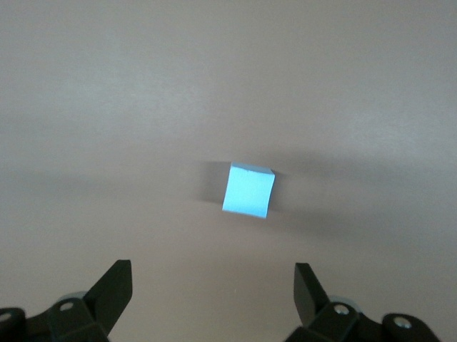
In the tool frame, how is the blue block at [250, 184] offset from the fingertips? 3.6 centimeters right, 3.0 centimeters up, 20.3 centimeters forward
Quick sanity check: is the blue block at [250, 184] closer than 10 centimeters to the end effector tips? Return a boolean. False
